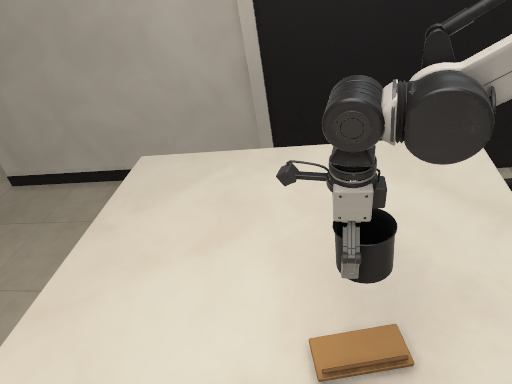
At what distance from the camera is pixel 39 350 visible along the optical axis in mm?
903

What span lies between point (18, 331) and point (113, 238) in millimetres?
342

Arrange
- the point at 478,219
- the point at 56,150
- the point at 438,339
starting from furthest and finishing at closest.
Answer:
the point at 56,150 > the point at 478,219 > the point at 438,339

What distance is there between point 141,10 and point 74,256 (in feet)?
5.609

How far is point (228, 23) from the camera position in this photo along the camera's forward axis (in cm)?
231.0

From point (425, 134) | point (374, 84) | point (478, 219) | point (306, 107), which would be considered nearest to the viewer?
point (425, 134)

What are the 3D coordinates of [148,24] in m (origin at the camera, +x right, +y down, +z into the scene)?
(-0.632, -0.985, 2.378)

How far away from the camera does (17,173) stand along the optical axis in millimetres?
3193

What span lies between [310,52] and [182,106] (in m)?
0.910

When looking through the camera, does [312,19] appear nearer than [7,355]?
No

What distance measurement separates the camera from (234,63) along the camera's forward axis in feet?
7.999

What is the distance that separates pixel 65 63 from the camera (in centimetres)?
259.5

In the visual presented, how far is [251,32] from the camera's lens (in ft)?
7.231

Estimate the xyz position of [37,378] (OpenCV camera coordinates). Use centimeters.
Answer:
(-45.6, 38.9, 84.4)

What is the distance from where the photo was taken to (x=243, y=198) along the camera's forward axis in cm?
127.6

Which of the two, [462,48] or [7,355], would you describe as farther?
[462,48]

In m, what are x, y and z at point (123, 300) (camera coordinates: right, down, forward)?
(-0.324, 0.266, 0.991)

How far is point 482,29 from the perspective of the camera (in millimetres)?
2053

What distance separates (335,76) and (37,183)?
2.440m

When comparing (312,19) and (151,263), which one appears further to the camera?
(312,19)

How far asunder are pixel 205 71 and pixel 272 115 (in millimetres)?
494

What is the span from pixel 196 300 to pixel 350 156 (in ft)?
1.957

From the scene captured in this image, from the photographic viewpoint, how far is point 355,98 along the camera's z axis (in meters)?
0.457
